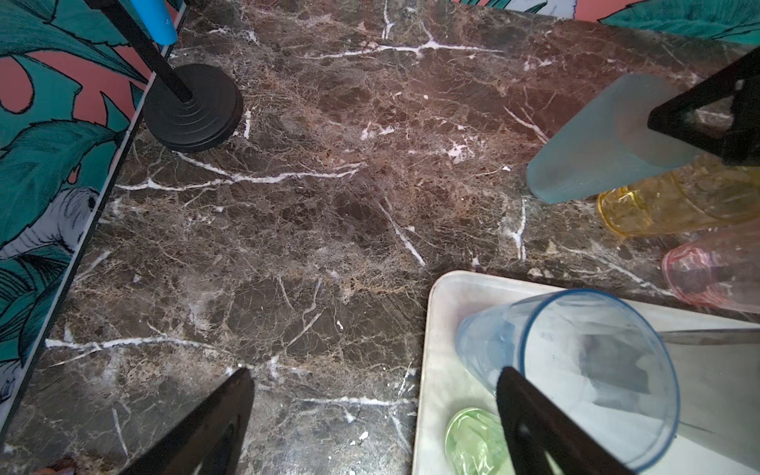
Vertically, in the tool's frame, how far is it from the tool tip's line to the black stand at (193, 99)?
(A) down 2.9 in (B) up 2.9 in
=> (B) up 2.9 in
Tool tip moves 6 in along its heading. Still short of the black stand at (193, 99) afterwards?
(A) No (B) Yes
=> (B) Yes
Is the black stand at (193, 99) to the gripper's left or to its right?
(A) left (B) right
=> (A) left
